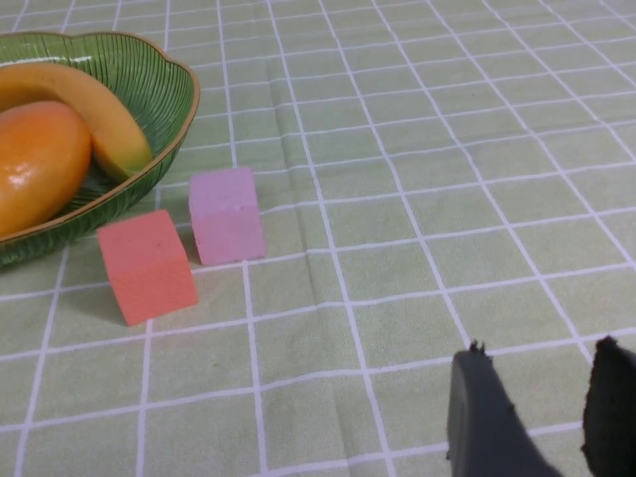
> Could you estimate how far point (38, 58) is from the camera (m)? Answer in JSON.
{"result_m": 0.433}
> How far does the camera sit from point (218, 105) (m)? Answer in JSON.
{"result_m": 0.441}
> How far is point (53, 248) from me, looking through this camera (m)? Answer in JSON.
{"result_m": 0.310}
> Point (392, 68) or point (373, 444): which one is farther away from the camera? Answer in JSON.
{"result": "point (392, 68)"}
